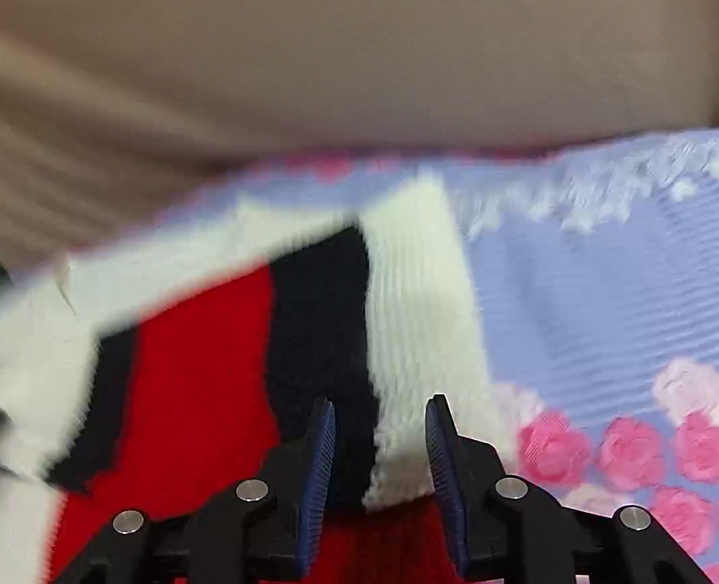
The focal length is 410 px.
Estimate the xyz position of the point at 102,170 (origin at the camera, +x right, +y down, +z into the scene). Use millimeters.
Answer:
(-299, -143, 400)

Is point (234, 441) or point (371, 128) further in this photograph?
point (371, 128)

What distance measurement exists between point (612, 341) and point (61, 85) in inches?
18.85

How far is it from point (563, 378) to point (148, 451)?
19.8cm

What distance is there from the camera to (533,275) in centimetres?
18.8

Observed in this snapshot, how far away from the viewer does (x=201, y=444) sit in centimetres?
17.3

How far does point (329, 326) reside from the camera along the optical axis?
0.200 meters

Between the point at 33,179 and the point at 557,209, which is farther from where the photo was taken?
the point at 33,179

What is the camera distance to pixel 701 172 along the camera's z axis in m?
0.189

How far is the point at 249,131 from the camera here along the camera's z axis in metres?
0.344

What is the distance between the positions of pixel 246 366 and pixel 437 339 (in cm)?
9.3

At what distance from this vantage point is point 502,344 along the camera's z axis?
169mm

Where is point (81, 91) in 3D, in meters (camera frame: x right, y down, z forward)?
(-0.270, -0.196, 0.298)

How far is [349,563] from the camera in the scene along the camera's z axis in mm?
122

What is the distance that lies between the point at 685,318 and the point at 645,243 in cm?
5.0

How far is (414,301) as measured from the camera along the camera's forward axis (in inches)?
7.83

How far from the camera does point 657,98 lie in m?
0.246

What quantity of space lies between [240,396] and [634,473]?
0.560ft

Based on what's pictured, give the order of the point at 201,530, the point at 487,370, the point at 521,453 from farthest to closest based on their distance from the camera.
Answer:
the point at 487,370 > the point at 521,453 > the point at 201,530

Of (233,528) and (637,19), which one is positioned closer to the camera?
(233,528)

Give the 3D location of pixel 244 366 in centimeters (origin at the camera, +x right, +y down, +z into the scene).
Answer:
(-5.7, 3.6, 19.7)

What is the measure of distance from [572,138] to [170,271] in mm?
335

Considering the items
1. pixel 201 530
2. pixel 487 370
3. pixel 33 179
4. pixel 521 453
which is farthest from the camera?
pixel 33 179
